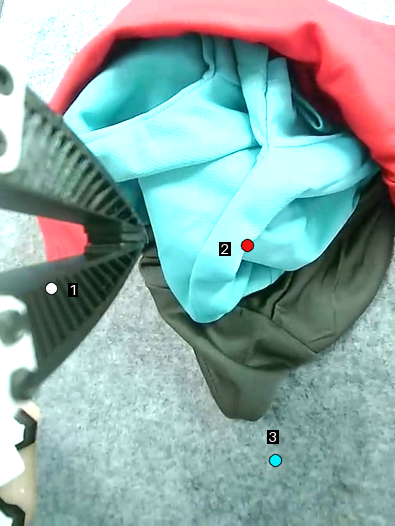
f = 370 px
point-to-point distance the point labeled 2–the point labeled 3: 0.140 m
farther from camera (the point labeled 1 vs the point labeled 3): The point labeled 3
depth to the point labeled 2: 0.162 m
